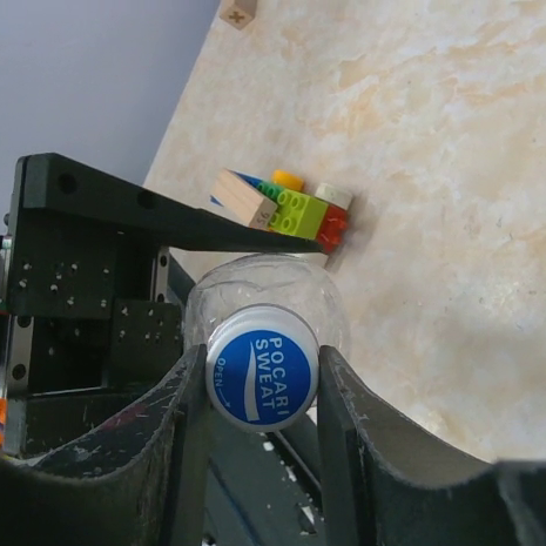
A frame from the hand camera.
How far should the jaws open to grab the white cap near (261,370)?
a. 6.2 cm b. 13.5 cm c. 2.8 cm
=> c.
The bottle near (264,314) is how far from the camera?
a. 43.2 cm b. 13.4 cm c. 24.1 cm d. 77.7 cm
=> b.
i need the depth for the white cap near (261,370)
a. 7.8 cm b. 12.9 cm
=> b.
